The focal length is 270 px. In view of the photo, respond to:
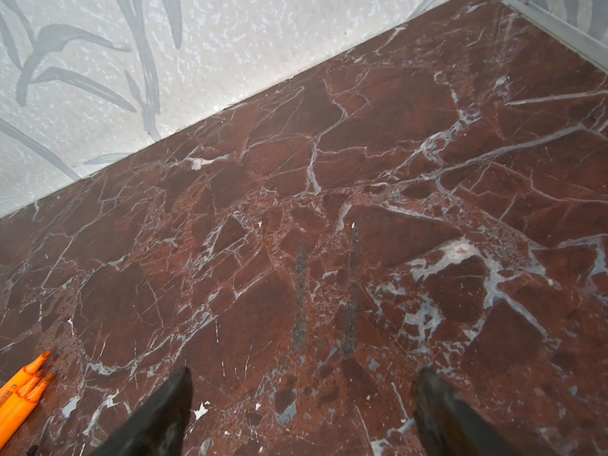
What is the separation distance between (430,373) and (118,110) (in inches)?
22.29

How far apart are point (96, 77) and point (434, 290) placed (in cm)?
54.3

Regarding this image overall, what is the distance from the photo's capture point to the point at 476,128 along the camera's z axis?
256mm

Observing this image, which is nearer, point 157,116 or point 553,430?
point 553,430

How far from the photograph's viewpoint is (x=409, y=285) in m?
0.209

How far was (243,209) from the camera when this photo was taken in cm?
31.1

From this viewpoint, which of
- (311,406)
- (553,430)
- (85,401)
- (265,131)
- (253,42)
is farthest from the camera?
(253,42)

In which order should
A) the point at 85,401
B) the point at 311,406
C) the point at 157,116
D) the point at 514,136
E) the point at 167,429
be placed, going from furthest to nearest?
1. the point at 157,116
2. the point at 85,401
3. the point at 514,136
4. the point at 311,406
5. the point at 167,429

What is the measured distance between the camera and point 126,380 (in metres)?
0.256

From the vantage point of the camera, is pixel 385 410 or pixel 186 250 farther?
pixel 186 250

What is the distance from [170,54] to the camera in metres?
0.405

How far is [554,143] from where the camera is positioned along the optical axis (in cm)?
22.4

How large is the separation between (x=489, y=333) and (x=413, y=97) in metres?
0.239

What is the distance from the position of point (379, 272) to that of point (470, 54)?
0.267m

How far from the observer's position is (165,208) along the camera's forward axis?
36.5cm

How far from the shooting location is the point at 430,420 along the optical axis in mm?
83

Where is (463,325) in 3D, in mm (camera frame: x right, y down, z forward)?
(109, 62, 185)

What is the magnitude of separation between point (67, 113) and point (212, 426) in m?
0.523

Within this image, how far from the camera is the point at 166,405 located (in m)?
0.075

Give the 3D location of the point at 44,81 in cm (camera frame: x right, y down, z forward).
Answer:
(-40.3, -21.3, 40.8)

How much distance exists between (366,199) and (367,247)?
0.048 m

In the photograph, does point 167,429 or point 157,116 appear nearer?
point 167,429

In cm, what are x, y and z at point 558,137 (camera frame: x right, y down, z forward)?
(21.1, -7.1, 22.5)
